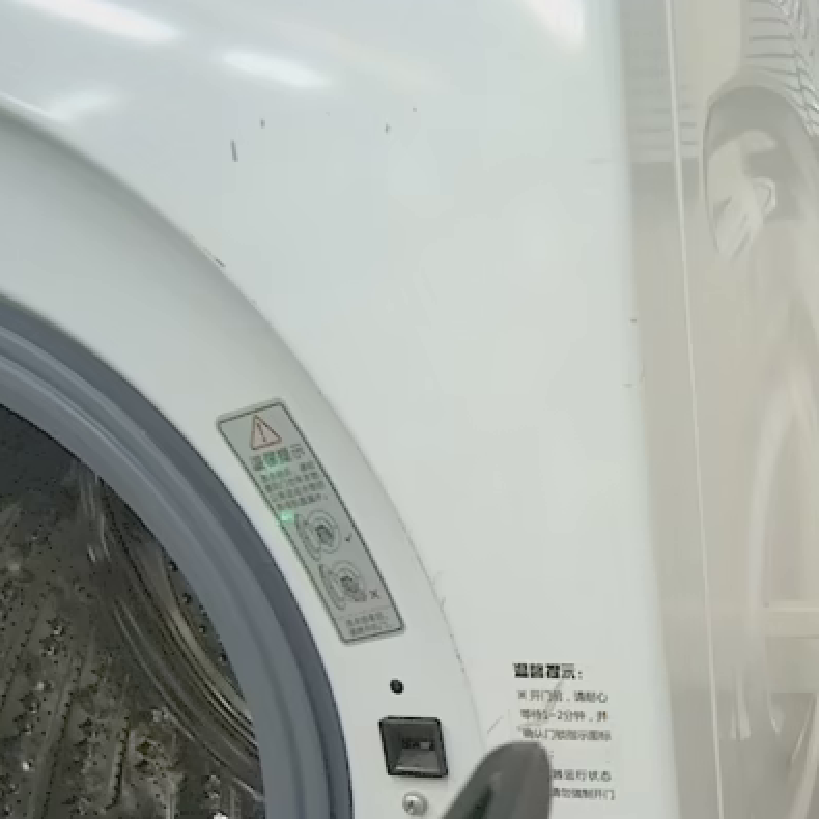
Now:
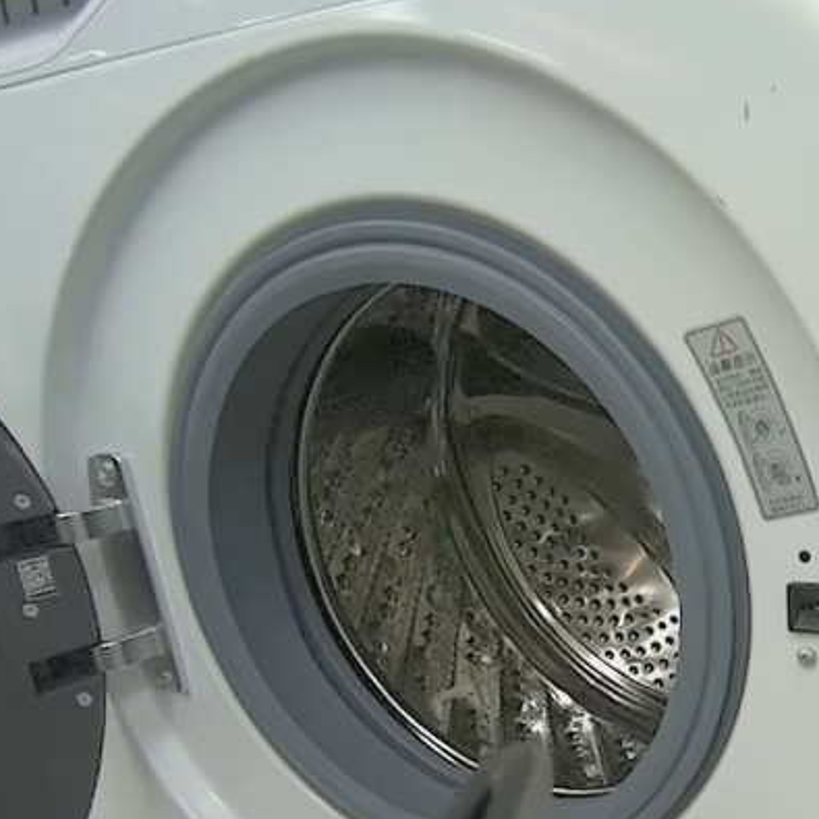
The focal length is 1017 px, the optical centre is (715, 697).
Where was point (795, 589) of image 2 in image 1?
[390, 725]
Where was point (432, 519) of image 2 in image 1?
[92, 608]
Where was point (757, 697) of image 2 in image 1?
out of view
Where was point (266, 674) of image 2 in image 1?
out of view
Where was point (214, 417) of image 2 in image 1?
out of view
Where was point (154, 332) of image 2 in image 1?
out of view
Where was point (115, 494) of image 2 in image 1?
out of view
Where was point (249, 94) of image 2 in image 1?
out of view
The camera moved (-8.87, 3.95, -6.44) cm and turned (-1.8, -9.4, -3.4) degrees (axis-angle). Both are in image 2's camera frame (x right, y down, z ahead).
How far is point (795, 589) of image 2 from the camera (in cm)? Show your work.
In image 1: (390, 725)
Lens distortion: small
Without the rotation = (390, 725) rotated by (1.8, 9.4, 3.4) degrees = (566, 679)
Shift in x = 566 − 795 = -229 px
Pixels from centre = 566 − 715 = -149 px
Depth = (focal length × move right − pixels from centre × move ahead) ÷ shift = (1017 × (-8.87) − (-149) × (-6.44)) ÷ (-229) = (-9020.79 − 959.56) ÷ (-229) = -9980.35 ÷ (-229) = 43.6 cm
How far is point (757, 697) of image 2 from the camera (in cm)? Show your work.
In image 1: out of view, so can't triangulate
Estimated depth ≈ 46.5 cm
